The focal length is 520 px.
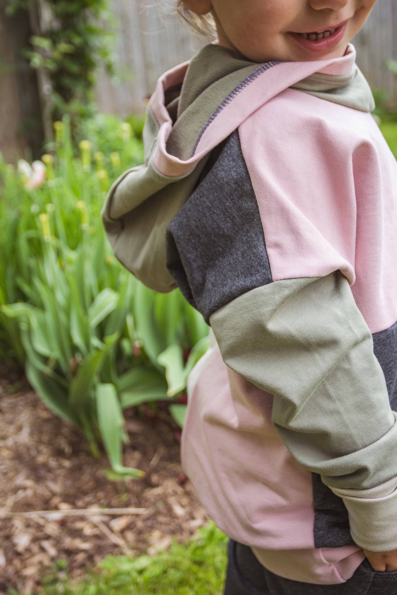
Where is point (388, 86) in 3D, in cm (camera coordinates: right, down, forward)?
(291, -324, 795)

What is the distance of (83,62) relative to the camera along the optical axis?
174 inches

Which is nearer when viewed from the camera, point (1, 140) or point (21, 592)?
point (21, 592)

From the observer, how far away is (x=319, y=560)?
2.51 ft

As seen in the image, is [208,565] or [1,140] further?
[1,140]

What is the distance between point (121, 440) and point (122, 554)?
0.42 meters

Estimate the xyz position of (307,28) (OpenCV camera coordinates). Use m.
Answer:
(0.14, -0.34, 0.65)

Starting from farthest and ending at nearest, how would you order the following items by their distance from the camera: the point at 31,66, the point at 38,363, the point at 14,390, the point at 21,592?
the point at 31,66 > the point at 14,390 > the point at 38,363 > the point at 21,592

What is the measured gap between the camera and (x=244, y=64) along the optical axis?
0.70 metres

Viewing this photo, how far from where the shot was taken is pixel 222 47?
0.73 metres

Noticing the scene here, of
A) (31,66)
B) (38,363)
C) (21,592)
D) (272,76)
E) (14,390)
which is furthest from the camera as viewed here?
(31,66)

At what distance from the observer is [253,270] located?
629 millimetres

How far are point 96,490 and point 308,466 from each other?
1.41 metres

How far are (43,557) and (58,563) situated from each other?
0.05 meters

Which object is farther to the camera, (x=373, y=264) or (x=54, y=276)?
(x=54, y=276)

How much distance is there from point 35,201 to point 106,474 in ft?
4.31

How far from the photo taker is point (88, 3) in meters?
4.20

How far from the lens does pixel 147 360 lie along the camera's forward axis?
80.3 inches

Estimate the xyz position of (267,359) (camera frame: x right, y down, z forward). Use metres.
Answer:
(0.08, 0.08, 0.64)

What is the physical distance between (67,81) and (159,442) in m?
3.45

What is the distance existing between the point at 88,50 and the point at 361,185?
14.4ft

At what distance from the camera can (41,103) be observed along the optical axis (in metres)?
4.51

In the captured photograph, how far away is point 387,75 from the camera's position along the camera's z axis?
7910 mm
